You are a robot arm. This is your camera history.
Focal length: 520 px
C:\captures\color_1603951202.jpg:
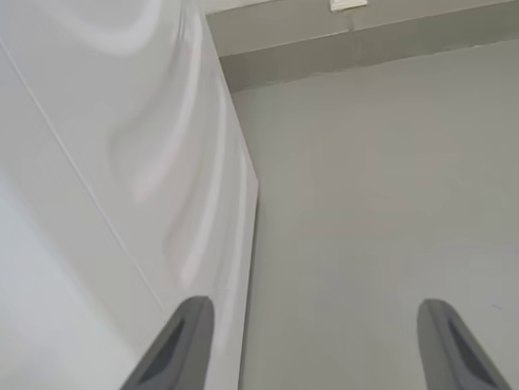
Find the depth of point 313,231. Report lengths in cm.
Roughly 70 centimeters
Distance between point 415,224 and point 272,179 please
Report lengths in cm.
Roughly 25 centimeters
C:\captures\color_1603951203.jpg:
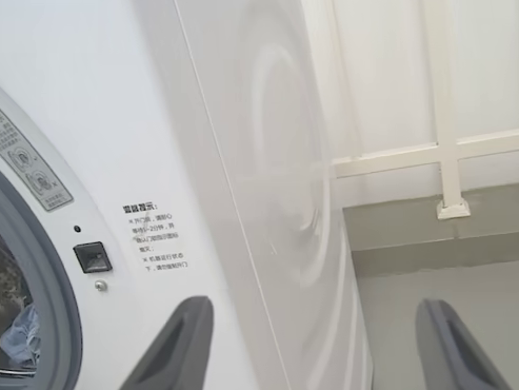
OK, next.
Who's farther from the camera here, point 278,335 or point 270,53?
Point 270,53
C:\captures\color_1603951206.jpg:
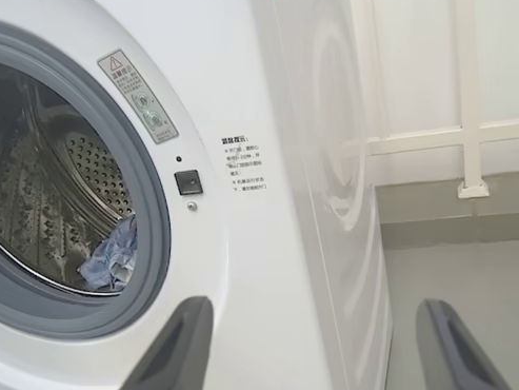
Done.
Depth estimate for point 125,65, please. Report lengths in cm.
Roughly 45 centimeters
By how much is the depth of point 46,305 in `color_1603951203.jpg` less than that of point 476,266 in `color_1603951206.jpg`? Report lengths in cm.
71 centimeters
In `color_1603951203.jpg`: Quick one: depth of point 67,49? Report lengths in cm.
Roughly 30 centimeters
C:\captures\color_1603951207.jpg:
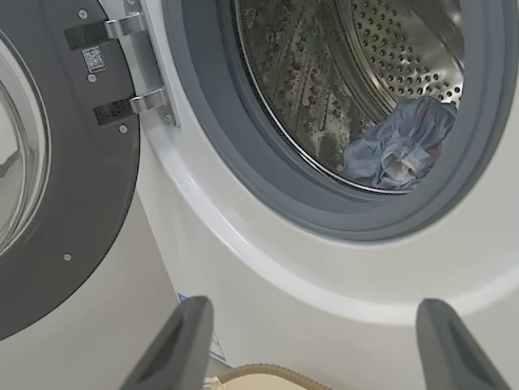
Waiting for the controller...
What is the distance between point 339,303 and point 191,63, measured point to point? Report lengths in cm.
Roughly 28 centimeters
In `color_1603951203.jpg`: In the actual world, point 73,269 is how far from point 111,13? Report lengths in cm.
Roughly 18 centimeters
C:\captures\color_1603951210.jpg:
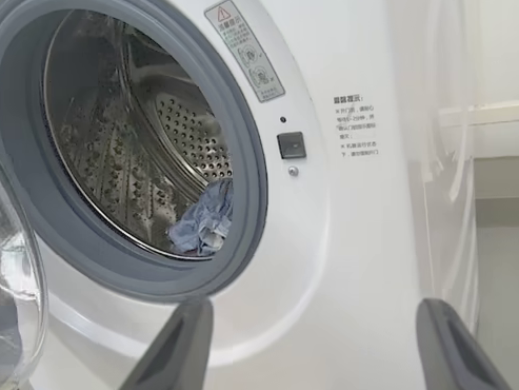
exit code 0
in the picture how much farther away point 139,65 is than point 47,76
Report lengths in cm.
Roughly 28 centimeters
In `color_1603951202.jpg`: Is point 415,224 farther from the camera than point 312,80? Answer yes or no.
No
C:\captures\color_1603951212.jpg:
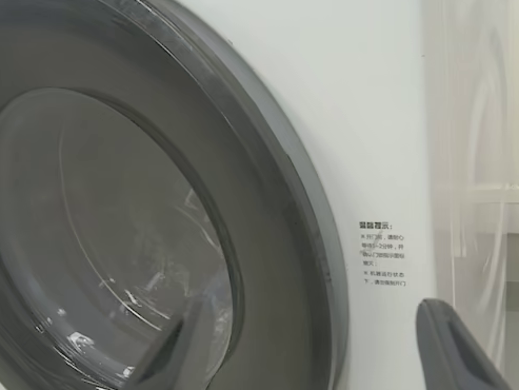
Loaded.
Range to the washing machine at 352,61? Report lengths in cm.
Roughly 31 centimeters
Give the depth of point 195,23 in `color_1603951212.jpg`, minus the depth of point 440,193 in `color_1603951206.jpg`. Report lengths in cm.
-101 centimeters
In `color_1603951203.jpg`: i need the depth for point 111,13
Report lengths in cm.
Roughly 29 centimeters
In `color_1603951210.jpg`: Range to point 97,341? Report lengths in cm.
Roughly 65 centimeters
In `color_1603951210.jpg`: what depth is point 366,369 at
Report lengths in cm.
Roughly 48 centimeters
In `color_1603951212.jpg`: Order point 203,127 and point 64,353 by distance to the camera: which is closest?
Point 203,127
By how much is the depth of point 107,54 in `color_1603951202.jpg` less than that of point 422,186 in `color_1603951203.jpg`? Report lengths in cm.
93 centimeters
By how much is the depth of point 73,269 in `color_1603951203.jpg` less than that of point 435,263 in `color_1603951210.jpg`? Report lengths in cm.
11 centimeters
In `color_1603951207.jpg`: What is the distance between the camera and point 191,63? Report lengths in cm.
Roughly 53 centimeters
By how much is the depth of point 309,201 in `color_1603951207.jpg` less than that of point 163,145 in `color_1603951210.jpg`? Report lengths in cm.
43 centimeters
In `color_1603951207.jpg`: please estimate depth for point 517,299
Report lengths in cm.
Roughly 35 centimeters
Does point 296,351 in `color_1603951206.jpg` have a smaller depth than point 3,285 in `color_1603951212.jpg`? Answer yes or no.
Yes
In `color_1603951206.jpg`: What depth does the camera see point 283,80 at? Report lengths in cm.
Roughly 44 centimeters
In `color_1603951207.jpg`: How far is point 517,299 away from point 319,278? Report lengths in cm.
Roughly 22 centimeters
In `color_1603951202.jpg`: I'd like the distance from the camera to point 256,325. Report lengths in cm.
Roughly 60 centimeters
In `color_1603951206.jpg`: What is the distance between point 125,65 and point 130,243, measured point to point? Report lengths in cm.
Roughly 28 centimeters
